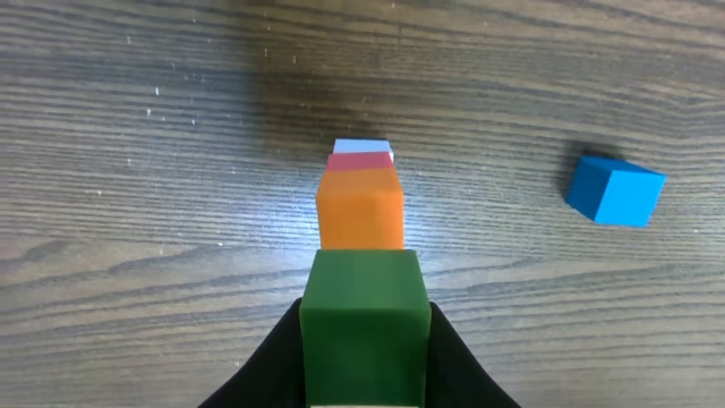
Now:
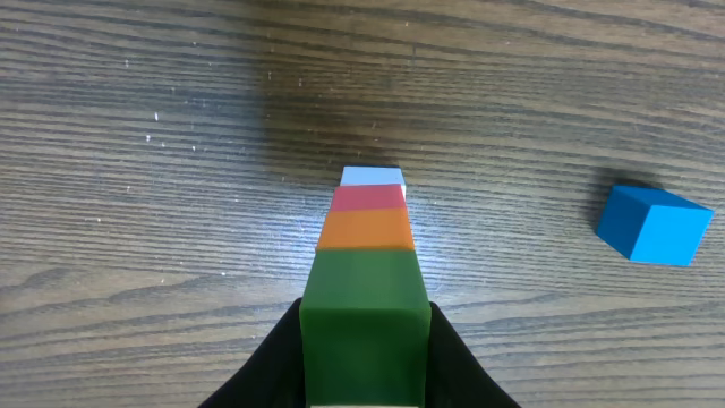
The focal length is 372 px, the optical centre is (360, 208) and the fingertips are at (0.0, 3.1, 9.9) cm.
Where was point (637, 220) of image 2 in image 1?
[600, 187]
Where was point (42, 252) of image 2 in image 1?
[42, 225]
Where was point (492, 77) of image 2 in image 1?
[471, 56]
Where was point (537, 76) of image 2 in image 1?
[512, 55]
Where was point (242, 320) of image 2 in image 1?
[239, 289]
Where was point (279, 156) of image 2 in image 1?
[274, 130]
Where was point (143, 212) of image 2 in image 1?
[143, 185]
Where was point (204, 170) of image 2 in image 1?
[203, 143]
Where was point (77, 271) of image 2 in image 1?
[77, 244]
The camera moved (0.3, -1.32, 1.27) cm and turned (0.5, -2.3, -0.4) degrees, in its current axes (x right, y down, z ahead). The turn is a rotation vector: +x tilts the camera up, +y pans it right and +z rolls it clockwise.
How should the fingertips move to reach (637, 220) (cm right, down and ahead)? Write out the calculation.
Match in image 1: (600, 187)
Lens distortion: small
With the camera's turn undone = (600, 187) rotated by (-0.5, 2.3, 0.4) degrees = (622, 191)
Disparity in y = 191 - 220 = -29 px
Pixels from centre = 191 - 208 = -17 px
Depth = (focal length · move down - pixels from centre · move ahead) / disparity = (372 · (-1.32) - (-17) · 1.27) / (-29) = (-491.04 - (-21.59)) / (-29) = -469.45 / (-29) = 16.2 cm
Right of the camera = (x - centre x) · depth / focal length = (637 - 360) · 16.2 / 372 = 12.1 cm
Down from the camera = (y - centre y) · depth / focal length = (220 - 208) · 16.2 / 372 = 0.5 cm
From the fingertips = (right, down, depth) - fingertips = (12.1, 0.5, 16.2) - (0.0, 3.1, 9.9) = (12.1, -2.6, 6.3) cm
Between the fingers? no
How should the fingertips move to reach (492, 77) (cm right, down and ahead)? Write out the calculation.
Match in image 1: (471, 56)
Lens distortion: small, but there's too little parallax to triangulate reliably
Depth by eye ≈ 15.4 cm
Right of the camera = (x - centre x) · depth / focal length = (492 - 360) · 15.4 / 372 = 5.5 cm
Down from the camera = (y - centre y) · depth / focal length = (77 - 208) · 15.4 / 372 = -5.4 cm
From the fingertips = (right, down, depth) - fingertips = (5.5, -5.4, 15.4) - (0.0, 3.1, 9.9) = (5.5, -8.5, 5.5) cm
Between the fingers? no
